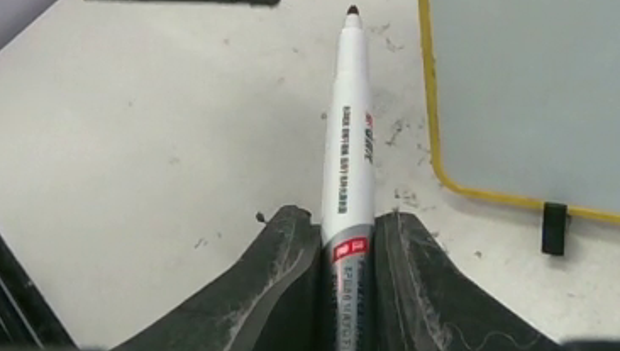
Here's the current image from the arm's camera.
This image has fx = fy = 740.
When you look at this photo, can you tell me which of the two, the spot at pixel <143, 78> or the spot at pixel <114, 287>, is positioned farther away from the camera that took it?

spot at pixel <143, 78>

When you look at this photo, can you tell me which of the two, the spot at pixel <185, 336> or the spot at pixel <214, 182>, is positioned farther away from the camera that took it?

spot at pixel <214, 182>

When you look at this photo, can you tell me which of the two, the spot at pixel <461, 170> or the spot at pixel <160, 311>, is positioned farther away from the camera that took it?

spot at pixel <160, 311>

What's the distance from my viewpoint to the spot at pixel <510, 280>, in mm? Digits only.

435

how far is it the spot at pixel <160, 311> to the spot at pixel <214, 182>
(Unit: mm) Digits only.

102

